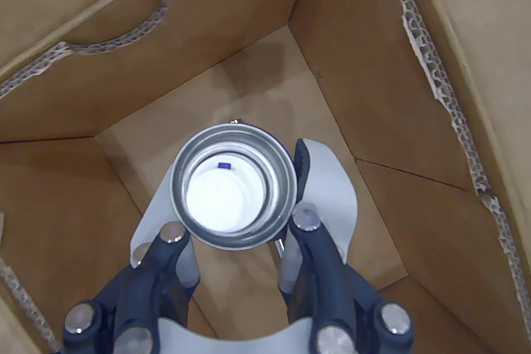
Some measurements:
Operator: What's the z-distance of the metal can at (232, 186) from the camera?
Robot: Approximately 9.4 cm.
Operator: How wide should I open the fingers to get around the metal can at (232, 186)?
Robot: Around 4.4 cm, I'd say.
